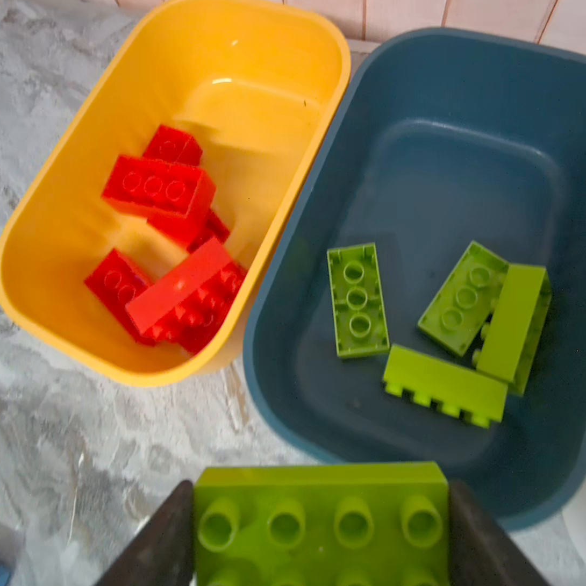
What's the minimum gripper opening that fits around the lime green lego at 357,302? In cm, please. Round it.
3

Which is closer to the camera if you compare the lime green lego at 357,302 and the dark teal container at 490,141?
lime green lego

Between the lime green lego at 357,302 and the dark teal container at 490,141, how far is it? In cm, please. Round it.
16

